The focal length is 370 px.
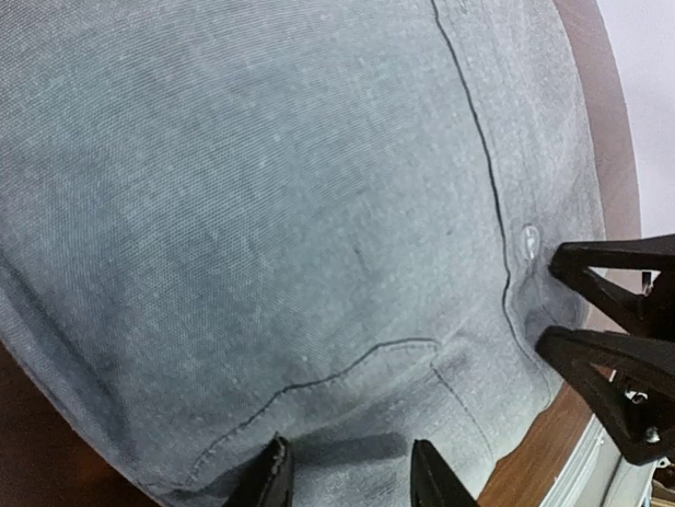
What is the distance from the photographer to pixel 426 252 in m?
0.108

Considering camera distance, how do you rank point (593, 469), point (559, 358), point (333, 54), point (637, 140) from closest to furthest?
1. point (333, 54)
2. point (559, 358)
3. point (593, 469)
4. point (637, 140)

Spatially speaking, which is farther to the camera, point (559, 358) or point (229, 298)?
point (559, 358)

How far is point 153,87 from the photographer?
2.54 inches

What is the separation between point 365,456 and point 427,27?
0.140m

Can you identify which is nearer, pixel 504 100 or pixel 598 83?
pixel 504 100

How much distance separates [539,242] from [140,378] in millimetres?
157

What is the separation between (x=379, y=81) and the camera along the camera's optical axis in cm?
9.8

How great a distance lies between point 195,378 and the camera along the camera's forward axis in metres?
0.073

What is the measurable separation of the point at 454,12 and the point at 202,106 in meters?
0.105

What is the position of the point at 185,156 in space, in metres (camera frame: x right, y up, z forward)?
(-0.031, 0.020, 0.070)

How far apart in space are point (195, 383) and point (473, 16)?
159 millimetres

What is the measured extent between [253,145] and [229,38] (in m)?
0.027

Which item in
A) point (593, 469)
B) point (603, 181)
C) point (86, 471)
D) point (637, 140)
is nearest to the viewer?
point (86, 471)

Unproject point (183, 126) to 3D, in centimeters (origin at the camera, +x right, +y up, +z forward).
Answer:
(-3.2, 2.6, 6.9)

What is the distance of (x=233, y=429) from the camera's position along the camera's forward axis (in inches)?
3.06

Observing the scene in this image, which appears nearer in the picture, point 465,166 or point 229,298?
point 229,298

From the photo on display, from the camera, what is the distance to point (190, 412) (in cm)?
7.2

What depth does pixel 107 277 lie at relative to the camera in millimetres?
62

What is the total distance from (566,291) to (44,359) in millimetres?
205

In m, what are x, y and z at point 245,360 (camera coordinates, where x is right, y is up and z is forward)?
(-0.021, -0.024, 0.079)

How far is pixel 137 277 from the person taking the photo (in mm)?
66

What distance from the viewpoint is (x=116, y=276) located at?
0.063 metres
